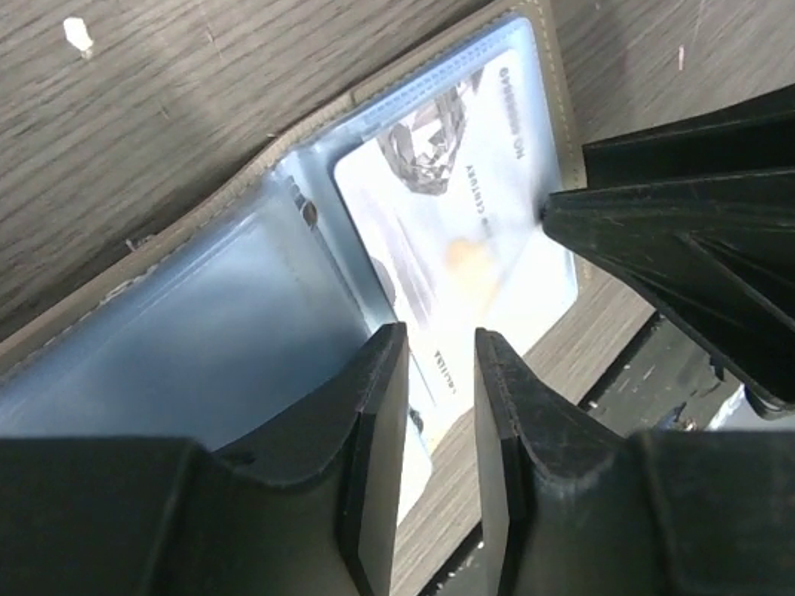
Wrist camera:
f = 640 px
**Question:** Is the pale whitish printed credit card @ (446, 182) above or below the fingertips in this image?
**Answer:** above

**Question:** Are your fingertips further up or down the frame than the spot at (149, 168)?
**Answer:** down

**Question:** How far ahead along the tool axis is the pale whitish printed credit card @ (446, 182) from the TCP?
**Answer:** 3.2 cm

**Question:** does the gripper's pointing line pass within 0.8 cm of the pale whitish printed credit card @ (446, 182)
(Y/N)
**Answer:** N

